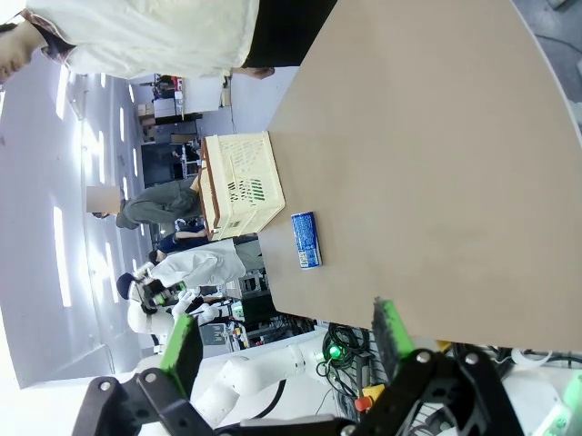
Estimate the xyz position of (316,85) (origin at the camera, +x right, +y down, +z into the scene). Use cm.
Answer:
(5.5, -29.9, 65.1)

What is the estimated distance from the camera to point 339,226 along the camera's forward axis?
668 mm

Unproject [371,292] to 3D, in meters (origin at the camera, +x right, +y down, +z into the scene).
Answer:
(0.151, 0.126, 0.588)

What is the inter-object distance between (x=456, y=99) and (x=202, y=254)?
1.921m

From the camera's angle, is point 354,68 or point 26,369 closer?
point 354,68

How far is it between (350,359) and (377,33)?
2.914ft

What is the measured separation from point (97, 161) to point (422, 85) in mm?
5545

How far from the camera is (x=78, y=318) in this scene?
9.646ft

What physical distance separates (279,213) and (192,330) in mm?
893

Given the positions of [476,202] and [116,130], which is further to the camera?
[116,130]

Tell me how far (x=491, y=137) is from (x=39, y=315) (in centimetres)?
299.9

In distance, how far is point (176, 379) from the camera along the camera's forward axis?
0.098 metres

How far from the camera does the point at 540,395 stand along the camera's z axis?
0.336m

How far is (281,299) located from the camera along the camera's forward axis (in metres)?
1.158

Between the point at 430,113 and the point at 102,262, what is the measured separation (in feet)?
16.706

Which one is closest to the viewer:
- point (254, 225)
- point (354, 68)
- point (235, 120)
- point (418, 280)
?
point (418, 280)

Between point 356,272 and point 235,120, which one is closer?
point 356,272

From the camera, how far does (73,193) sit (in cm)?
352.5

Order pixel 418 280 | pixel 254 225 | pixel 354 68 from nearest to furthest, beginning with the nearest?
pixel 418 280 < pixel 354 68 < pixel 254 225

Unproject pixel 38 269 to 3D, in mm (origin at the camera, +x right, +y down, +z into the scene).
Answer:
(-2220, 385, 2231)

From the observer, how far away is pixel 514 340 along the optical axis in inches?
11.75

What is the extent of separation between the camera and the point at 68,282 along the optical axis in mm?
2901

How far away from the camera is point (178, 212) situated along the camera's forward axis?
202.0 centimetres
